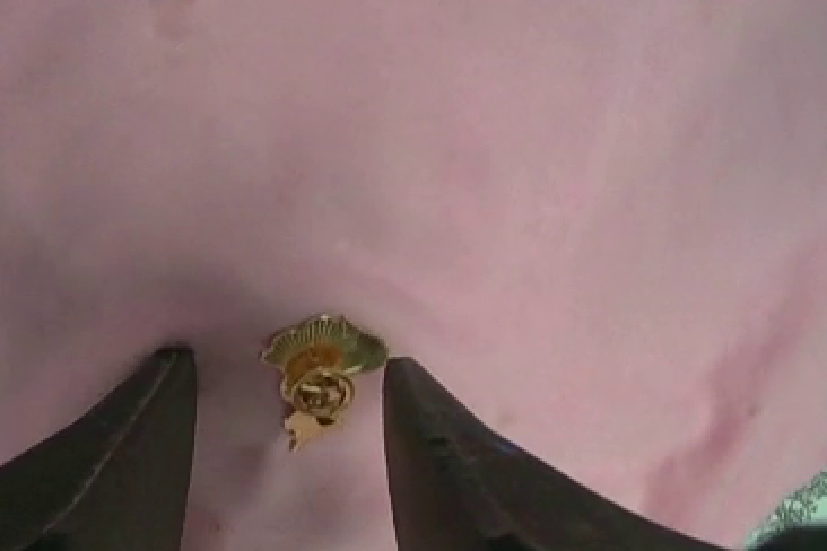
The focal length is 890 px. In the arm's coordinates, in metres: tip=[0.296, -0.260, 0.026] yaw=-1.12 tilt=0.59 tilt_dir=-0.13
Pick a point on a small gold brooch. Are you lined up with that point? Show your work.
Small gold brooch: at (324, 348)
Where the gripper would land: (278, 363)
Gap right in the picture ≈ 0.008 m
Gap up in the picture ≈ 0.001 m
Picture right, in the arm's axes = (cos(yaw), sin(yaw)) = (cos(-1.12), sin(-1.12)) = (0.436, -0.900)
Picture up, in the arm's axes = (-sin(yaw), cos(yaw)) = (0.900, 0.436)
Move = gap right × picture right + gap up × picture up = 0.008 × (0.436, -0.900) + 0.001 × (0.900, 0.436) = (0.004, -0.007) m
Target = tip + move = (0.296, -0.260) + (0.004, -0.007) = (0.300, -0.267) m
Length of the move = √(0.004² + (-0.007)²) = 0.008 m
Lined up (within 0.02 m)? 0.008 < 0.02, so yes
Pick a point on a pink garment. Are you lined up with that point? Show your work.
Pink garment: at (579, 53)
Where the gripper would land: (278, 363)
Gap right in the picture ≈ 0.054 m
Gap up in the picture ≈ 0.049 m
Picture right, in the arm's axes = (cos(yaw), sin(yaw)) = (cos(-1.12), sin(-1.12)) = (0.436, -0.900)
Picture up, in the arm's axes = (-sin(yaw), cos(yaw)) = (0.900, 0.436)
Move = gap right × picture right + gap up × picture up = 0.054 × (0.436, -0.900) + 0.049 × (0.900, 0.436) = (0.068, -0.027) m
Target = tip + move = (0.296, -0.260) + (0.068, -0.027) = (0.364, -0.287) m
Length of the move = √(0.068² + (-0.027)²) = 0.073 m
Lined up (within 0.02 m)? 0.073 ≥ 0.02, so no
